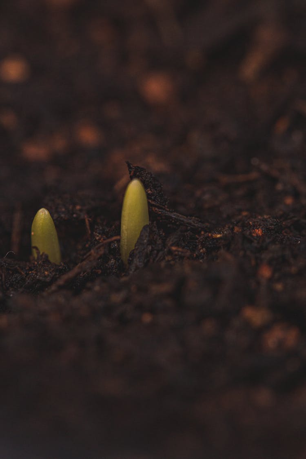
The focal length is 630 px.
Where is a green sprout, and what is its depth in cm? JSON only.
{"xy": [133, 217], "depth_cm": 17.6}
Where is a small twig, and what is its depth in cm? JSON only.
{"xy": [82, 265], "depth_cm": 17.4}
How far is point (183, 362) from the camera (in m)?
0.138
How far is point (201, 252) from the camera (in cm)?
17.6
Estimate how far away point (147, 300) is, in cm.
15.1
